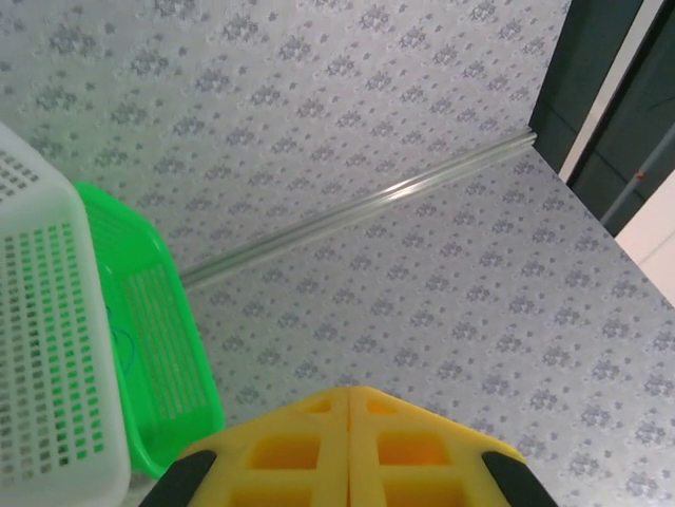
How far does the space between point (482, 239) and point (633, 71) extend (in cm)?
171.5

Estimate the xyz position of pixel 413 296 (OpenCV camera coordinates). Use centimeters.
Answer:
(15.2, 9.0, 88.4)

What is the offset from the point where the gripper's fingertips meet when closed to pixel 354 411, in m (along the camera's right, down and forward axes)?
(0.001, -0.006, -0.016)

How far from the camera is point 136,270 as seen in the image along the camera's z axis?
69.0 centimetres

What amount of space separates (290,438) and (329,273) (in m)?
0.86

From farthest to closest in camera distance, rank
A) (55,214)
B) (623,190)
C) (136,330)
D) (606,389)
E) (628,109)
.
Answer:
1. (623,190)
2. (628,109)
3. (606,389)
4. (136,330)
5. (55,214)

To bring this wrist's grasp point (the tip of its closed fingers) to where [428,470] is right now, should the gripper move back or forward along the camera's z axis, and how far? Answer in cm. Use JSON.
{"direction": "back", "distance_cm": 3.4}

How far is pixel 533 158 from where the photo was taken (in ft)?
3.27

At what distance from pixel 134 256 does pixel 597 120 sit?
2.44 meters

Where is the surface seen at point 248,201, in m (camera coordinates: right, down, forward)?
(-0.192, -0.108, 0.844)

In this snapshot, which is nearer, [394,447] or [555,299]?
[394,447]

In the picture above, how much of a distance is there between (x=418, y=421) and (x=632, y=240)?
113.31 inches

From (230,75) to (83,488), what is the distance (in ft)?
1.73

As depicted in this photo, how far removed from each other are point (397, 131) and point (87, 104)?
54.2 centimetres

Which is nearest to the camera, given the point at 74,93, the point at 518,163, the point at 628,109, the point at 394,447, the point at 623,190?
the point at 394,447

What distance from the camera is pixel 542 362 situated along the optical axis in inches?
30.96

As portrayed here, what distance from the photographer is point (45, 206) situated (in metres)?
0.45

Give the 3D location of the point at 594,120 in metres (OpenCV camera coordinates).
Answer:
(1.390, -0.735, 2.262)

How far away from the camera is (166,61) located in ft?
1.81

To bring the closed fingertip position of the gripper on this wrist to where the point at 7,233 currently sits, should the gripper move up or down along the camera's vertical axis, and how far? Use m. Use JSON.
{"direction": "up", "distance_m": 0.057}

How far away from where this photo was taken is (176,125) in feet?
2.09

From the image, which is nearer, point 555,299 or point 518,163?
point 555,299

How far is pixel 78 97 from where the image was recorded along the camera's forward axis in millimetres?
546

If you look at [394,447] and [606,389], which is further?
[606,389]

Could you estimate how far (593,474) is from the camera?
69.6 cm

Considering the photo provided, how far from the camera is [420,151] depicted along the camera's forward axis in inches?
36.53

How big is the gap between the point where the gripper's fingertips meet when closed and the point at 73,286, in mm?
432
